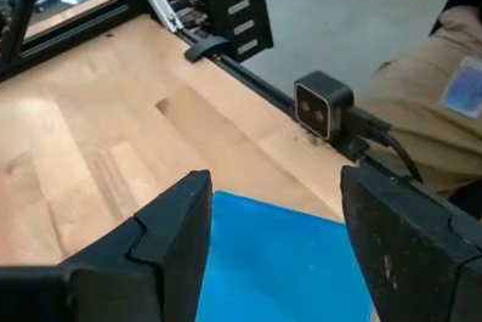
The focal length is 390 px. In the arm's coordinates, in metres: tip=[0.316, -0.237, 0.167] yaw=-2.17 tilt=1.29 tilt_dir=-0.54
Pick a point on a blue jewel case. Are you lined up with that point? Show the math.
Blue jewel case: at (271, 255)
Where the gripper would land if lowered vertically: below the picture
Error right in the picture ≈ -0.020 m
Error up in the picture ≈ 0.079 m
Picture right, in the arm's axes = (cos(yaw), sin(yaw)) = (cos(-2.17), sin(-2.17)) = (-0.564, -0.826)
Picture up, in the arm's axes = (-sin(yaw), cos(yaw)) = (0.826, -0.564)
Move = error right × picture right + error up × picture up = -0.020 × (-0.564, -0.826) + 0.079 × (0.826, -0.564) = (0.077, -0.028) m
Goal = tip + move = (0.316, -0.237) + (0.077, -0.028) = (0.393, -0.265) m
Length of the move = √(0.077² + (-0.028)²) = 0.082 m
Lined up (within 0.02 m)? 0.082 ≥ 0.02, so no
